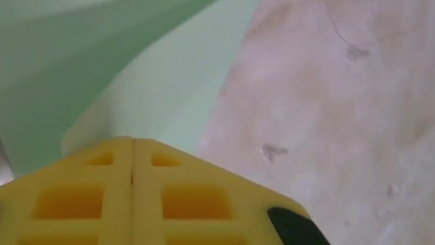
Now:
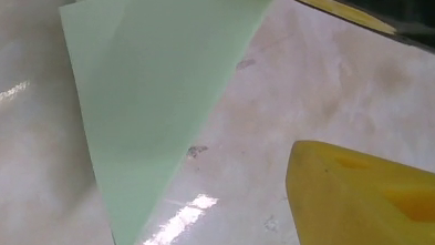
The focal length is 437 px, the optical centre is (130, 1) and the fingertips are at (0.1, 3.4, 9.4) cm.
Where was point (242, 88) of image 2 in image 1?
[346, 82]
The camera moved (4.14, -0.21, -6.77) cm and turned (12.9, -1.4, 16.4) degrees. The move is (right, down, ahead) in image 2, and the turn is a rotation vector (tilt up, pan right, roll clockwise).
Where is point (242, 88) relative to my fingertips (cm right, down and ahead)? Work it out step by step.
Same point in image 1: (346, 82)
Lens distortion: small
With the camera's turn undone = (346, 82) rotated by (-12.9, 1.4, -16.4) degrees = (401, 118)
Parallax in x = 401 − 242 = 159 px
Pixels from centre = 401 − 130 = 271 px
Depth = (focal length × move right − pixels from centre × move ahead) / parallax = (437 × 4.14 − 271 × (-6.77)) / 159 = (1809.18 − (-1834.67)) / 159 = 3643.85 / 159 = 22.9 cm
Right of the camera = (x − centre x) × depth / focal length = (242 − 130) × 22.9 / 437 = 5.9 cm
Down from the camera = (y − centre y) × depth / focal length = (88 − 1) × 22.9 / 437 = 4.6 cm
From the fingertips = (right, down, depth) − fingertips = (5.9, 4.6, 22.9) − (0.1, 3.4, 9.4) = (5.8, 1.2, 13.5) cm
Would closing now pinch that exact spot? no
